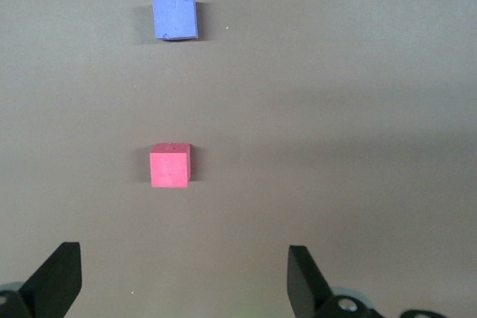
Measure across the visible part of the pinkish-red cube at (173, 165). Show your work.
Physical span ≈ 6.3 cm
Opposite edges: (150, 165), (189, 165)
Span in pixels = 189 - 150 = 39 px
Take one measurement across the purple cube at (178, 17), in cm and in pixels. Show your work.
Physical span ≈ 6.1 cm
Opposite edges: (154, 19), (196, 16)
Span in pixels = sqrt((196 - 154)^2 + (19 - 16)^2) = 42 px
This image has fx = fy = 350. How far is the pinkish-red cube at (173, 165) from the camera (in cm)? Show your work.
Distance from the camera = focal length * physical span / span in pixels = 350 * 6.3 / 39 = 56.5 cm
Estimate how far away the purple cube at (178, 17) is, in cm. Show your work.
Distance from the camera = focal length * physical span / span in pixels = 350 * 6.1 / 42 = 50.8 cm
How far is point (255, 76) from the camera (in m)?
0.587
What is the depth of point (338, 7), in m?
0.560
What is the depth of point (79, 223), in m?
0.654
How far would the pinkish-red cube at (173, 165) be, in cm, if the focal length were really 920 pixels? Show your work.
Distance from the camera = focal length * physical span / span in pixels = 920 * 6.3 / 39 = 148.6 cm
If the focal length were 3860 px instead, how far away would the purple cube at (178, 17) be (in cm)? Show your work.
Distance from the camera = focal length * physical span / span in pixels = 3860 * 6.1 / 42 = 560.6 cm
